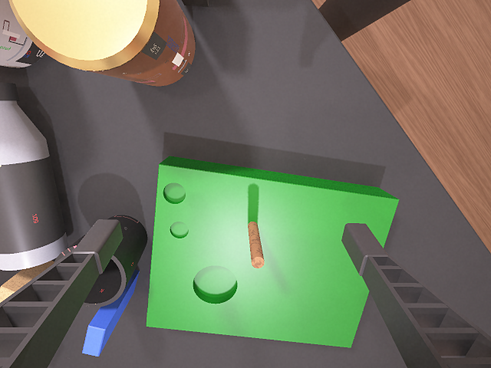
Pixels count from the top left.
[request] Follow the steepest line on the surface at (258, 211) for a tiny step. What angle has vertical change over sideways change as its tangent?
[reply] around 0°
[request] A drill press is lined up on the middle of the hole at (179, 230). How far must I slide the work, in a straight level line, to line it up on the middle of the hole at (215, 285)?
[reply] around 63 mm
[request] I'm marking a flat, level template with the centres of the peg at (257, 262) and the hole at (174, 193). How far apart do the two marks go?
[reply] around 72 mm
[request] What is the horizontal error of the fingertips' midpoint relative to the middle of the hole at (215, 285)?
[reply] around 107 mm
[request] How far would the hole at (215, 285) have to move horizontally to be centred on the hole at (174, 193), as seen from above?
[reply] around 94 mm
